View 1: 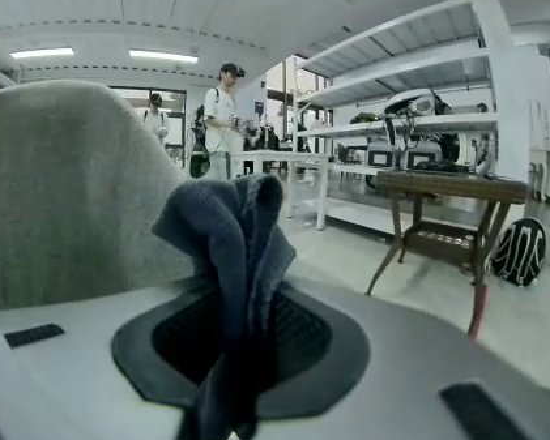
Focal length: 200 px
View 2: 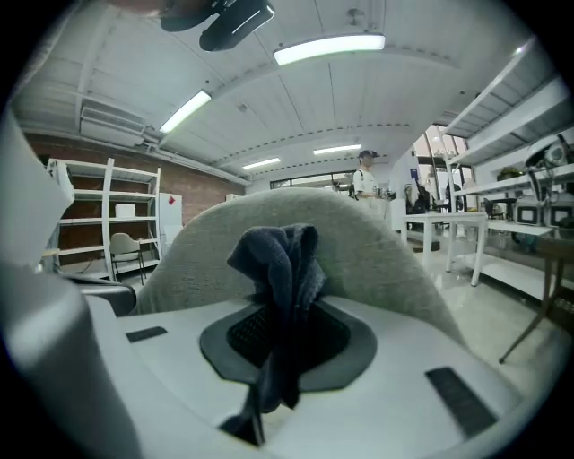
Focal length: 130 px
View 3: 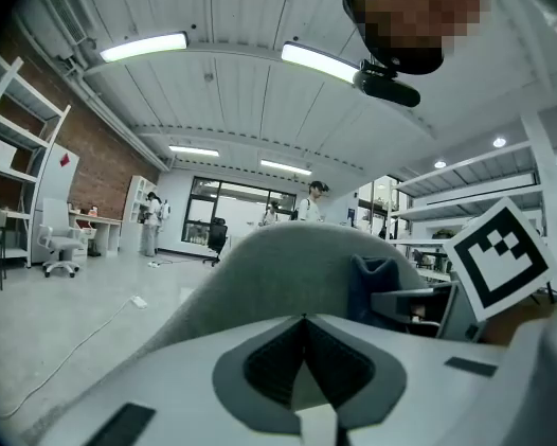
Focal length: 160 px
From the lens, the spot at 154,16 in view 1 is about 1.53 m away.
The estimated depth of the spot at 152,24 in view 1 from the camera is 1.68 m.
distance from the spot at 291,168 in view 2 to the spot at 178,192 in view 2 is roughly 3.93 m
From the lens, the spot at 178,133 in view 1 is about 4.38 m away.
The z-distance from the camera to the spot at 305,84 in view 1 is 5.96 m.
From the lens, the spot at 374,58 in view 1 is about 1.62 m away.
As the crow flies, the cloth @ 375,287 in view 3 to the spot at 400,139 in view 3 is 3.29 m.
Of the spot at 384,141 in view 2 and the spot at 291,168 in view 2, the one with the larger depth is the spot at 291,168 in view 2.
